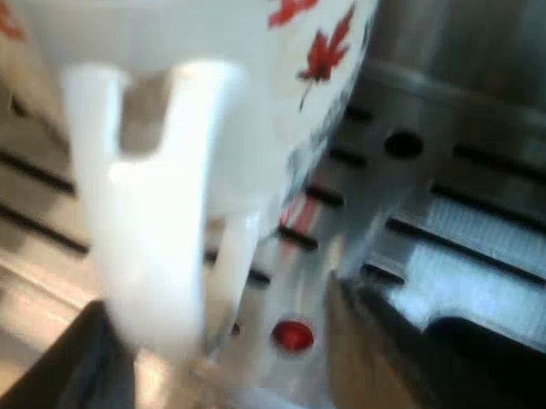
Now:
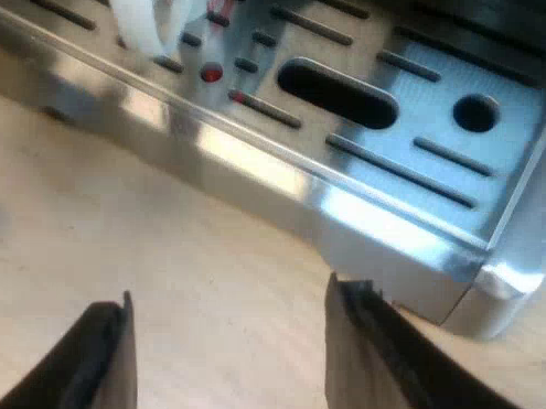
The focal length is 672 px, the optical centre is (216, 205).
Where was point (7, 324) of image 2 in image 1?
out of view
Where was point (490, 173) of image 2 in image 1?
out of view
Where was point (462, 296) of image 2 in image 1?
out of view
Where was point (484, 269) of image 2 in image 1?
out of view
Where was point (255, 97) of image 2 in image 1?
hidden
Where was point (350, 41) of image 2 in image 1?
[540, 277]
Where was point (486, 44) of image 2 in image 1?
out of view
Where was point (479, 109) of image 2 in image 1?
out of view
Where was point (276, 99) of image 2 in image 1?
hidden
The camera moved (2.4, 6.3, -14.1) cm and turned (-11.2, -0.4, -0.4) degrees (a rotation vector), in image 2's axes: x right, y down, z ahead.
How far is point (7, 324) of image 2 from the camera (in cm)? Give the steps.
Match in image 1: out of view, so can't triangulate
Depth by eye ≈ 34.9 cm
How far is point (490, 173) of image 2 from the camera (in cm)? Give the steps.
Match in image 1: out of view, so can't triangulate
Depth by eye ≈ 29.1 cm
